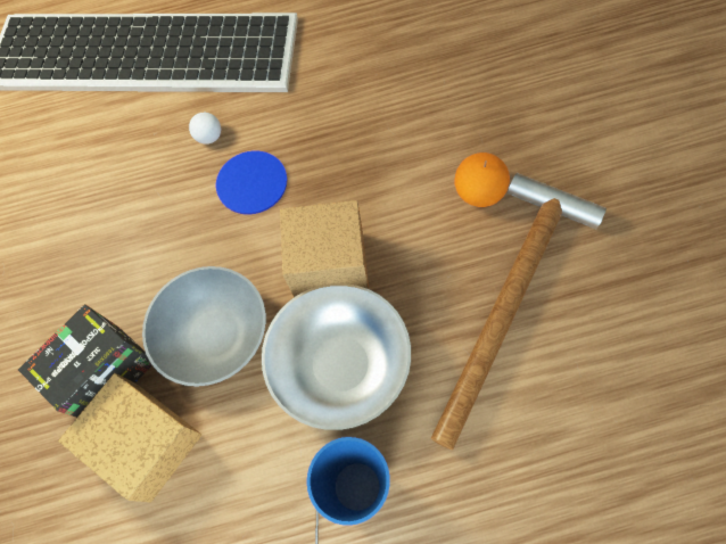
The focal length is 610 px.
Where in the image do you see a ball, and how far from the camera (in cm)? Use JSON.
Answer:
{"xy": [205, 128], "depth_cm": 76.8}

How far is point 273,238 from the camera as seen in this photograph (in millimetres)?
741

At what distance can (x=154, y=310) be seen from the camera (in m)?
0.680

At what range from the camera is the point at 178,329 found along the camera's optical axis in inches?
27.45

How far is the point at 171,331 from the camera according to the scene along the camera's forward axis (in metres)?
0.692

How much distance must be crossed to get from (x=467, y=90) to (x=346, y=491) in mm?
521

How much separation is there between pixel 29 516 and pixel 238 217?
394 mm

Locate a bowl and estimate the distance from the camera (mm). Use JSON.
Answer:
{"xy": [204, 326], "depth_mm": 700}

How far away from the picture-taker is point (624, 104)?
2.554 feet

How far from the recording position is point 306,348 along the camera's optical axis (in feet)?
2.229

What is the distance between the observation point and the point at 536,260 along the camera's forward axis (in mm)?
682

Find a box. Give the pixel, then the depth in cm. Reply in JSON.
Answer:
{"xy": [322, 246], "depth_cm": 63.8}

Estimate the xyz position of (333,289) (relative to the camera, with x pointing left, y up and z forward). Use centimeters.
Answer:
(3.2, -1.9, 66.5)

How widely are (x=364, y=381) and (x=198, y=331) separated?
0.656ft

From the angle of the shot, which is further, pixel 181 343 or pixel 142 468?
pixel 181 343

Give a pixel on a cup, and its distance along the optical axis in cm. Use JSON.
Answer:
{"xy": [348, 480], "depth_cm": 62.4}

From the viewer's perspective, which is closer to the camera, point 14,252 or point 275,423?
point 275,423

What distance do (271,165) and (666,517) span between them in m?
0.586

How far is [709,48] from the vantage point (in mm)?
802

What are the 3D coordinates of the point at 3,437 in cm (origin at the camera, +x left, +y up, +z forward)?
(39.5, -18.2, 67.1)

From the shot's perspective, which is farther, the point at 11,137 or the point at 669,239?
the point at 11,137
